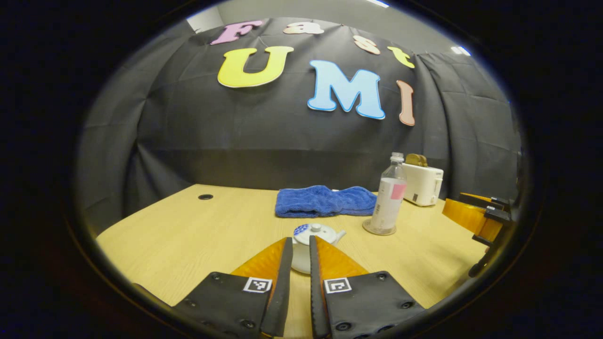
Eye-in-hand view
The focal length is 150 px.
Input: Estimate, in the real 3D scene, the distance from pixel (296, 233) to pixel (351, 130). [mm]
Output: 573 millimeters.
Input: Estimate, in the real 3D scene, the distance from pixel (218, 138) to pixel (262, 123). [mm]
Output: 201 millimeters.
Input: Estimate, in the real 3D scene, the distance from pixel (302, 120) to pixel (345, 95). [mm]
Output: 252 millimeters.
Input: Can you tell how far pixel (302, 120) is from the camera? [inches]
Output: 23.2 inches.
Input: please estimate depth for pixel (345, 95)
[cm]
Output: 58.4 centimeters.
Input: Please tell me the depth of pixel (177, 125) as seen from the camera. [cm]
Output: 48.4 centimeters.
